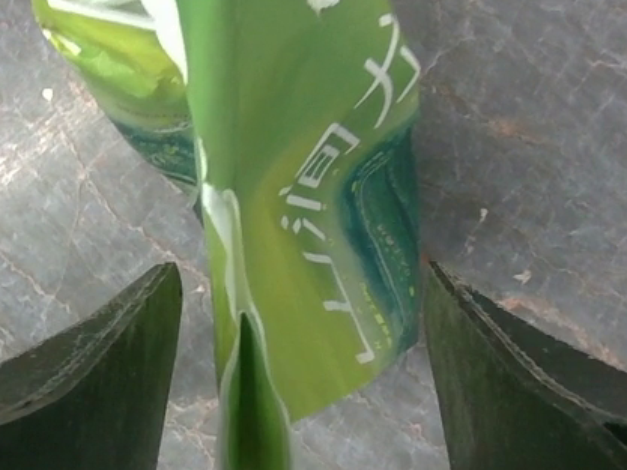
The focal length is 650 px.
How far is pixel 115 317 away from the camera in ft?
0.366

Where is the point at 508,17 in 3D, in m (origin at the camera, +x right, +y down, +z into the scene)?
(0.127, -0.142, 0.414)

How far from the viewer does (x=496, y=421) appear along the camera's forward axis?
94mm

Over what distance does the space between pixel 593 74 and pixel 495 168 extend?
9.0 cm

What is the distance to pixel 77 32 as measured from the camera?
204 mm

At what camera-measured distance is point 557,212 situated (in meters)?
0.417

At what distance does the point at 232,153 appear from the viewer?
10.2cm

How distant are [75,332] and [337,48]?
123 millimetres

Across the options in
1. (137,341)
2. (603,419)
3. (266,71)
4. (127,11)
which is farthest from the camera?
(127,11)

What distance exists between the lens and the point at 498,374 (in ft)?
0.299

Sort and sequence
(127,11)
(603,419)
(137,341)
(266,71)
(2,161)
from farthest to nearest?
1. (2,161)
2. (127,11)
3. (266,71)
4. (137,341)
5. (603,419)

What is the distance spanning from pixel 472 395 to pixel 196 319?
32.4 cm

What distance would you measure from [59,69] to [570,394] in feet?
1.322

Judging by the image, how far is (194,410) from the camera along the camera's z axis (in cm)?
41.5

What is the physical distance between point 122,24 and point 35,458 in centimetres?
15.6

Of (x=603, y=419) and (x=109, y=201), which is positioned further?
(x=109, y=201)

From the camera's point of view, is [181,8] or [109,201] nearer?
[181,8]

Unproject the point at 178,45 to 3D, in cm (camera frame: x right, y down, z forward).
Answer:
(-2.5, -3.5, 11.7)

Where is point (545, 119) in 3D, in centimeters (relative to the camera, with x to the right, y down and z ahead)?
(15.0, -7.5, 41.6)

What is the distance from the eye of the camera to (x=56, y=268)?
41.2cm

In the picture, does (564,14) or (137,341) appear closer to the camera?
(137,341)

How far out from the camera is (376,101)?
8.73 inches

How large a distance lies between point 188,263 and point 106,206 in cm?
6.4
